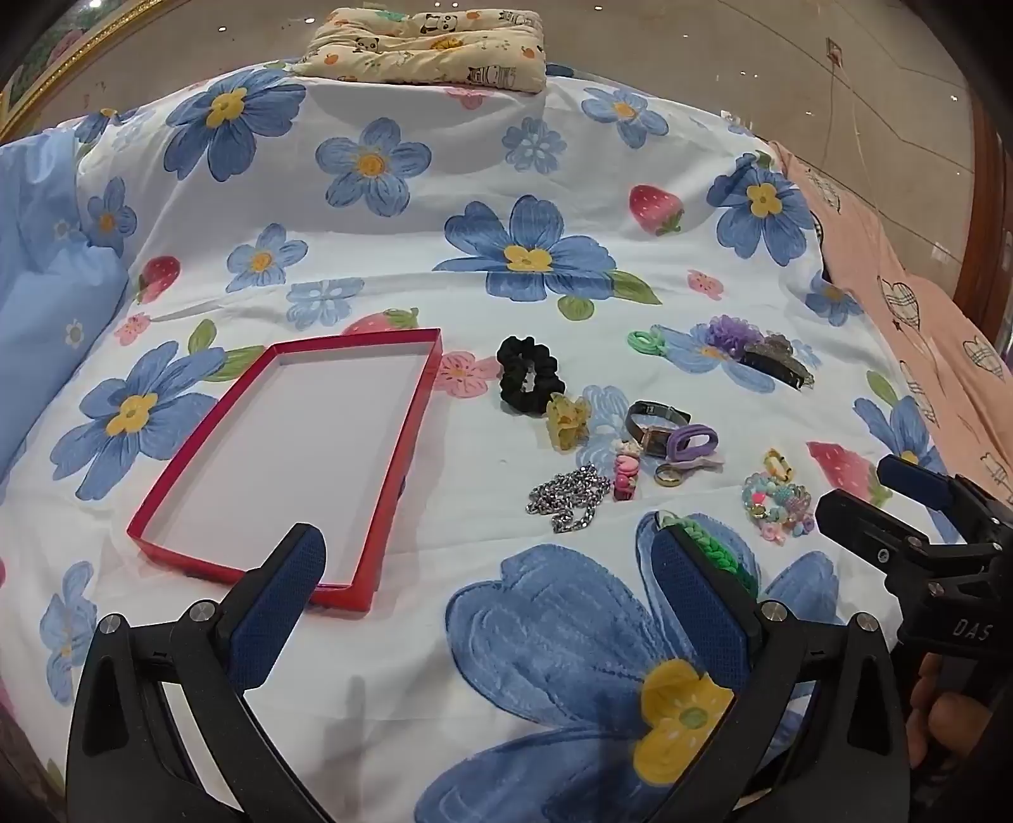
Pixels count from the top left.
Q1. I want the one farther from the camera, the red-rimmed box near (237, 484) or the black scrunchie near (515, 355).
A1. The black scrunchie

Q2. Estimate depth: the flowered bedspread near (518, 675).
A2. 16.0 centimeters

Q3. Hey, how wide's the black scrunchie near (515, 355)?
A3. 5.3 centimeters

